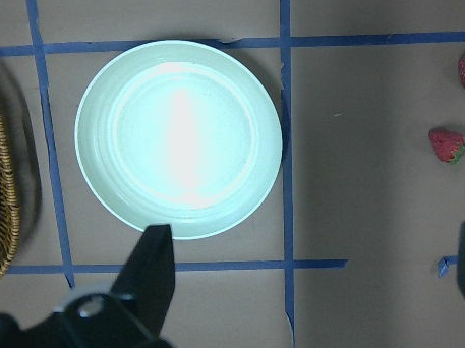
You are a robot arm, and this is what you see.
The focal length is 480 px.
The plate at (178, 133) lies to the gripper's left.
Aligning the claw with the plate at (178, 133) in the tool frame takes 4.7 inches to the left and 1.5 inches down.
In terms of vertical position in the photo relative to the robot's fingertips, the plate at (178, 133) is further up.
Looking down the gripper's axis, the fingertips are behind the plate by 12.0 inches.
